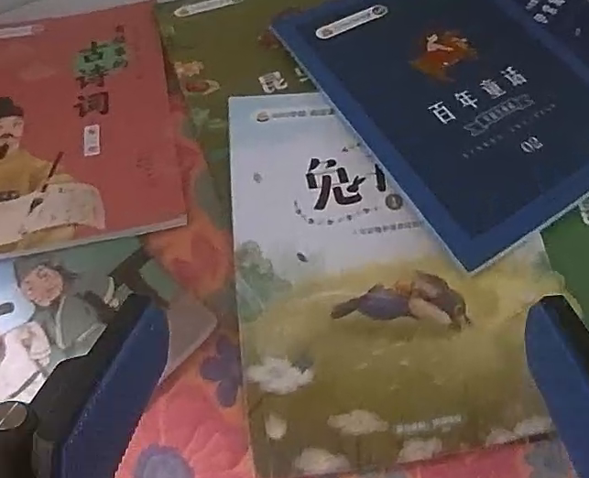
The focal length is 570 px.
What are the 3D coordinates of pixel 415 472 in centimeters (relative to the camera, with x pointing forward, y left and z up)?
(24.9, -5.5, -11.3)

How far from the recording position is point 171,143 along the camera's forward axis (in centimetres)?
34.0

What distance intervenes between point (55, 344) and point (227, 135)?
0.531 ft

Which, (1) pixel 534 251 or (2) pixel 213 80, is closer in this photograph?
(1) pixel 534 251

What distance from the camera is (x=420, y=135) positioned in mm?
318

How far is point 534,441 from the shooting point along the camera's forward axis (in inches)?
9.86

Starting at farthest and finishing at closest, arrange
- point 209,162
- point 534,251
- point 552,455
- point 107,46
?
point 107,46 > point 209,162 > point 534,251 > point 552,455

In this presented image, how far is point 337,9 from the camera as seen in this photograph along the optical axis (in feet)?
1.234

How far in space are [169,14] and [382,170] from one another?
8.60 inches

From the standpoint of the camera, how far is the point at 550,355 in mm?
99

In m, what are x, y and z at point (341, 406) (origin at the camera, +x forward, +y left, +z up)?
(0.262, -0.021, -0.081)

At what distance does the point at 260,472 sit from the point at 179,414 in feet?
0.162

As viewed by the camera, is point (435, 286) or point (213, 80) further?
point (213, 80)

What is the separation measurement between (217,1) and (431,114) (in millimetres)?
202

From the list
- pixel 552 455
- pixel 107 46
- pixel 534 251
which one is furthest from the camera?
pixel 107 46

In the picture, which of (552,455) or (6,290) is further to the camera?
(6,290)

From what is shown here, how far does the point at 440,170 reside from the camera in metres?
0.306

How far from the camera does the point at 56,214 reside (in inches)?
12.16

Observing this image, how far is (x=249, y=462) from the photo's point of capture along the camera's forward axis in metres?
0.255

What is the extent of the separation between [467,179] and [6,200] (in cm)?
27.3

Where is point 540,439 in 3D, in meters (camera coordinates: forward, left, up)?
(0.250, -0.119, -0.105)

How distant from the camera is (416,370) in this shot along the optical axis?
0.266m

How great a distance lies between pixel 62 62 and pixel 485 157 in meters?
0.304
